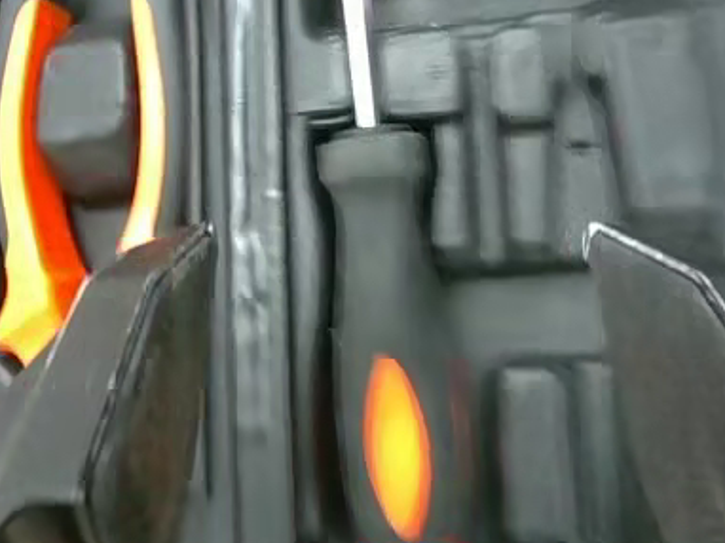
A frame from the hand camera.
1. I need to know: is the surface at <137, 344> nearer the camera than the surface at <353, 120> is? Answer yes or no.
Yes.
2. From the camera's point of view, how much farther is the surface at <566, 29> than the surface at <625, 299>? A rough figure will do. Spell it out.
Four centimetres.
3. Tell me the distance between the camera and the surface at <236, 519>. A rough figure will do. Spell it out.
Thirteen centimetres.
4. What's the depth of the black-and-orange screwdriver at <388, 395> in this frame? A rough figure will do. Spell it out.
Thirteen centimetres.
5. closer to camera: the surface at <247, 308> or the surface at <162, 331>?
The surface at <162, 331>.
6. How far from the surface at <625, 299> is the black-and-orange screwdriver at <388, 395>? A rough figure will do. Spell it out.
Five centimetres.
